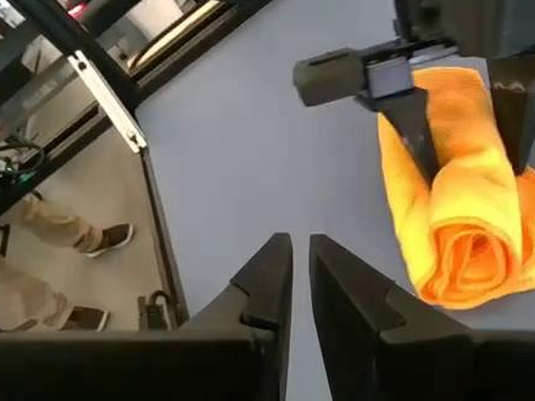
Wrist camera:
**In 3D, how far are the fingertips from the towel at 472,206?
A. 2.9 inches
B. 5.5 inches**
B

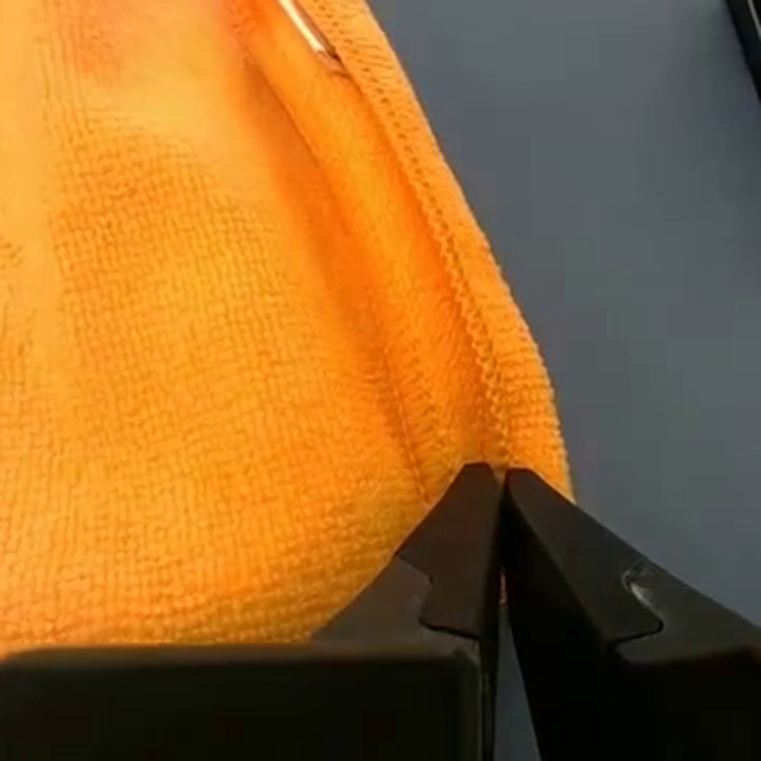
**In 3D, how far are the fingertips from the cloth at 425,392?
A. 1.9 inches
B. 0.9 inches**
B

